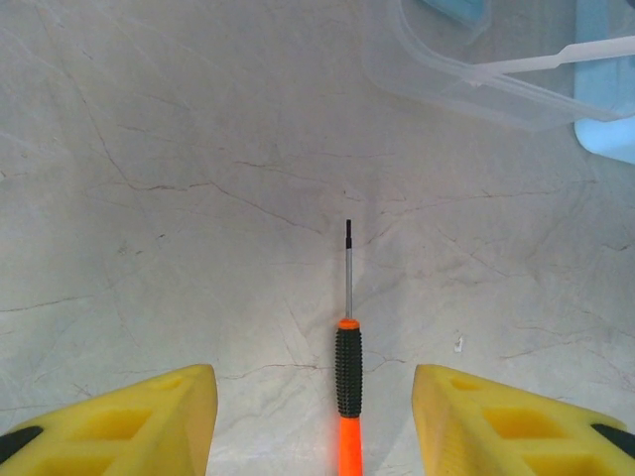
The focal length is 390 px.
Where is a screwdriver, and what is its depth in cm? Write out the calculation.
Position in the image: (349, 334)
Endpoints: (335, 348), (360, 348)
Apparent size = 360 − 335 = 25 px
True size ≈ 1.2 cm
Distance from the camera = focal length × true size ÷ apparent size = 390 × 1.2 ÷ 25 = 18.7 cm
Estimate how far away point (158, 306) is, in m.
0.17
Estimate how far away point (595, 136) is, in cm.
25.5
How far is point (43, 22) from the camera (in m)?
0.17
